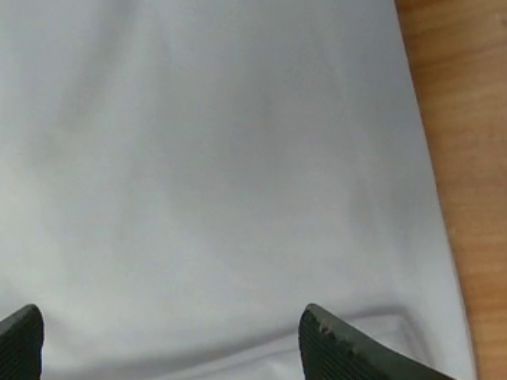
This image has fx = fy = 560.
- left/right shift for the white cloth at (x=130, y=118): left 1.4 cm
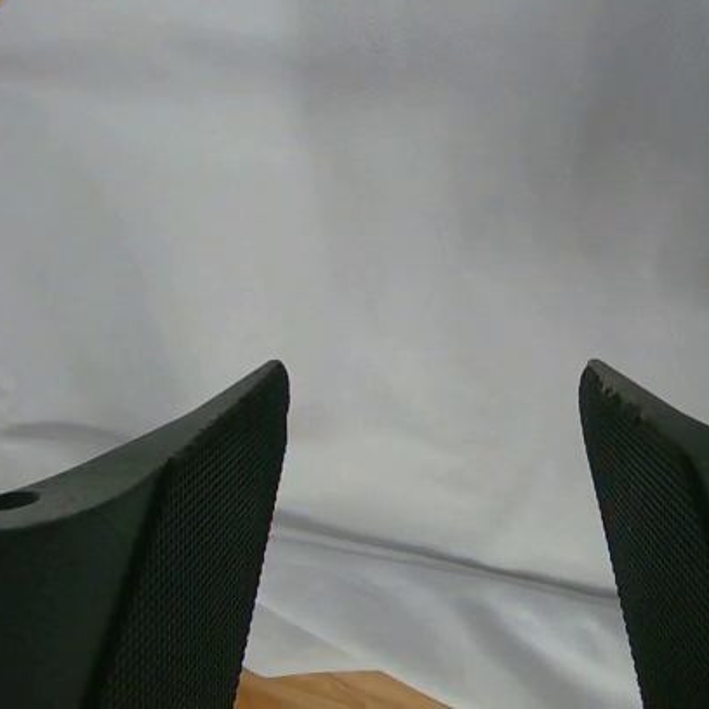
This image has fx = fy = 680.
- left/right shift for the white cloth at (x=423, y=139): left 0.4 cm
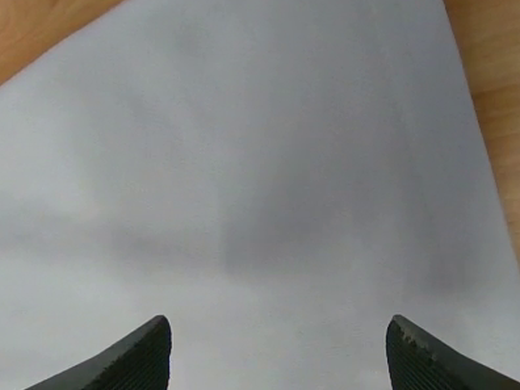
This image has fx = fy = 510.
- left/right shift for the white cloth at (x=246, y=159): left 1.1 cm
